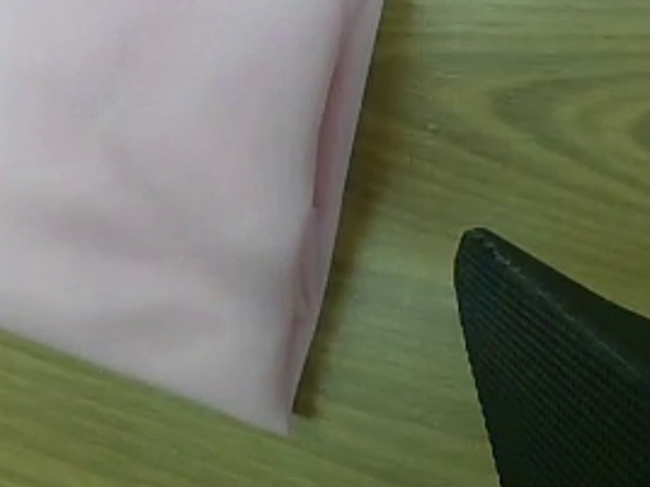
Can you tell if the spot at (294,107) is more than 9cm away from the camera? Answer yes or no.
Yes.
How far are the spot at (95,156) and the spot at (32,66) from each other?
Roughly 2.7cm.
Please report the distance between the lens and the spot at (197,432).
Roughly 25.8cm.
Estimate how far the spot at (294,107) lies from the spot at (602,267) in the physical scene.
Roughly 7.4cm.
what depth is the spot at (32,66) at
Roughly 22.0cm.
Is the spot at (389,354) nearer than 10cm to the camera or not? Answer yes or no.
No.
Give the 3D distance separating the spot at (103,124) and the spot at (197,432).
Roughly 9.0cm.
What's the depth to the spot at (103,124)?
Roughly 21.7cm.
